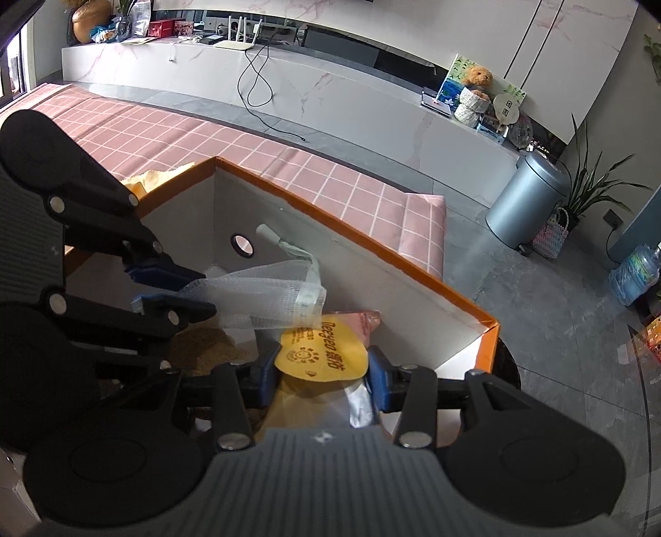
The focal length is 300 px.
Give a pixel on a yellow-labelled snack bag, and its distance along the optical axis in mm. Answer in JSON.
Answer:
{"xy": [322, 351], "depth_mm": 134}

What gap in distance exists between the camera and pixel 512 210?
111.1 cm

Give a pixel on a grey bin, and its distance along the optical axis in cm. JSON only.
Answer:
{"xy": [524, 198], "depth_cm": 103.7}

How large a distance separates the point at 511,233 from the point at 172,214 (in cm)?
134.6

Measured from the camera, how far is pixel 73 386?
7.4cm

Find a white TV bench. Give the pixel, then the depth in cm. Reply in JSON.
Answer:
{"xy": [330, 95], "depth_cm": 119.9}

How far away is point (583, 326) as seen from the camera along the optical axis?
1.035 meters

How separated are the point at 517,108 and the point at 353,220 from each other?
1357mm

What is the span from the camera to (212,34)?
4.051ft

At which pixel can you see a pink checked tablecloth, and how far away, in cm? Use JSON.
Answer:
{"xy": [165, 136], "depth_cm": 38.2}

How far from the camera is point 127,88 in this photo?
1.335 m

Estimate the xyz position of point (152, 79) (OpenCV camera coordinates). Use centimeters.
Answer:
(-99.2, -112.8, 129.0)

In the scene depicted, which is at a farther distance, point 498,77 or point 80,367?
point 498,77

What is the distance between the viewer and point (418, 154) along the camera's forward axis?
50.23 inches

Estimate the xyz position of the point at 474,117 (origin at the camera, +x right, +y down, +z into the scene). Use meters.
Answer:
(0.667, -0.718, 1.143)

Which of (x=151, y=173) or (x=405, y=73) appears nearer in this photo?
(x=151, y=173)

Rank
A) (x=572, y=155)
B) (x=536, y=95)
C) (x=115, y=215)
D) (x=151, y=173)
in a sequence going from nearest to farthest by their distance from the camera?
(x=115, y=215), (x=151, y=173), (x=536, y=95), (x=572, y=155)

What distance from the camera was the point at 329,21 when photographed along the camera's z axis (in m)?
1.121

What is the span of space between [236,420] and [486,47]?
1612 mm

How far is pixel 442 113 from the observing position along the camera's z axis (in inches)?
45.18

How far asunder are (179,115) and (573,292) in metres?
1.665
